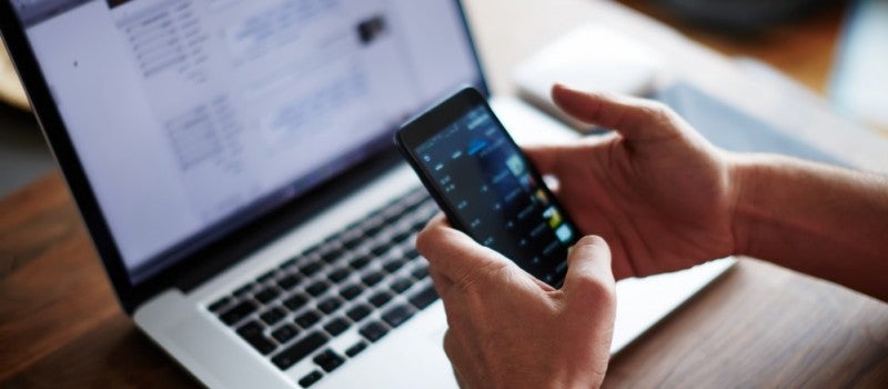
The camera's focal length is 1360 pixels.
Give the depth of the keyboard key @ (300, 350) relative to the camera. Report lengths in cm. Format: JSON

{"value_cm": 75.7}

